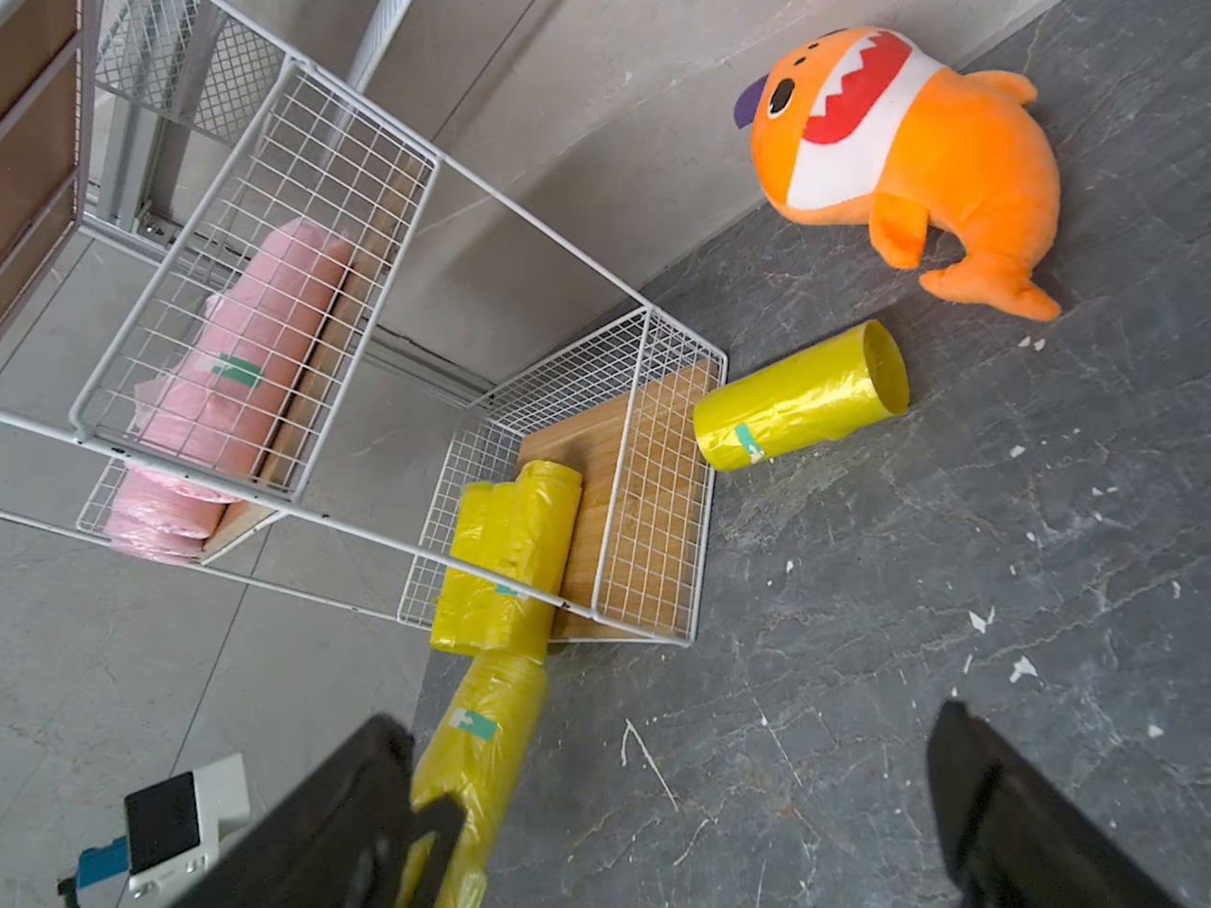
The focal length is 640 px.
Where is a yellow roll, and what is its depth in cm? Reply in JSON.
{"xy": [833, 389], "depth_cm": 34.5}
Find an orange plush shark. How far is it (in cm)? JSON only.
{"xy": [896, 144], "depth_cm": 34.6}
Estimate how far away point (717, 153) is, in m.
0.536
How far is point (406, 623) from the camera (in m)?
0.733
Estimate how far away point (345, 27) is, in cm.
47.8
